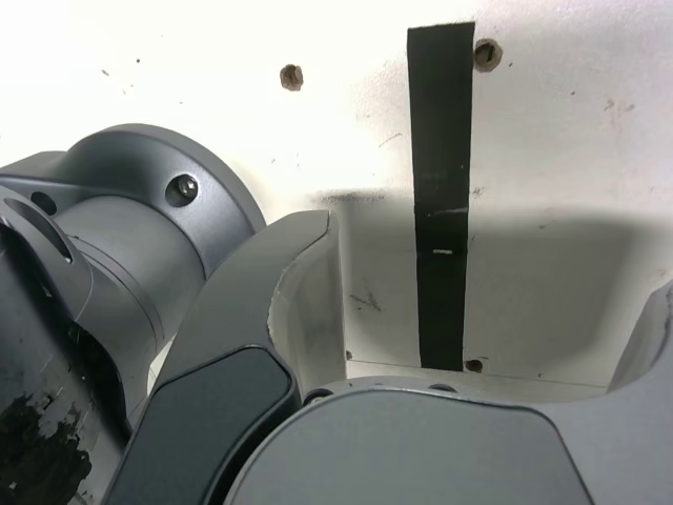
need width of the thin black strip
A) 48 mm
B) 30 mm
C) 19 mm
C
